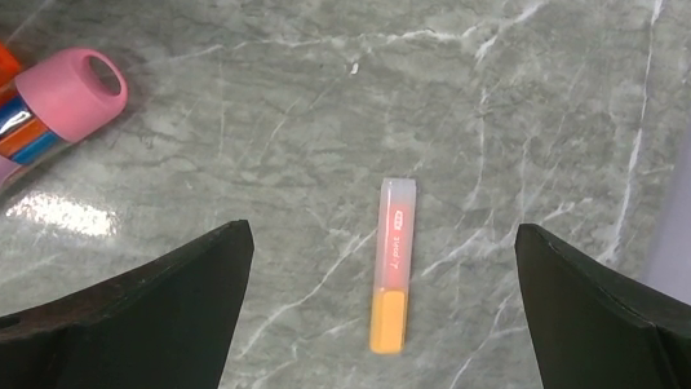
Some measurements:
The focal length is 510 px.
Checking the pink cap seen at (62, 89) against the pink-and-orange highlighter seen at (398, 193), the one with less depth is the pink cap.
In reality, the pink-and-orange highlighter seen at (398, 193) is 2.2 cm wide.
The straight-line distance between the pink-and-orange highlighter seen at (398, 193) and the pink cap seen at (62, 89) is 19.5 cm.
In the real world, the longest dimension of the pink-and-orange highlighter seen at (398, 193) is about 11.5 cm.
